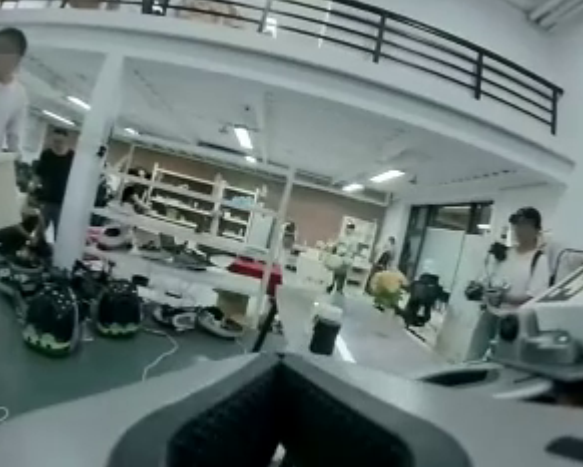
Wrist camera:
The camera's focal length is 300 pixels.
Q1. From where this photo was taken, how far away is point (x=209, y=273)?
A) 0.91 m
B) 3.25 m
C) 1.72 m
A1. B) 3.25 m

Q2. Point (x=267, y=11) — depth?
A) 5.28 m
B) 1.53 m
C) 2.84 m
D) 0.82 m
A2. C) 2.84 m

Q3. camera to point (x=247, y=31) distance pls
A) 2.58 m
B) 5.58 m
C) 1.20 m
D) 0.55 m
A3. A) 2.58 m

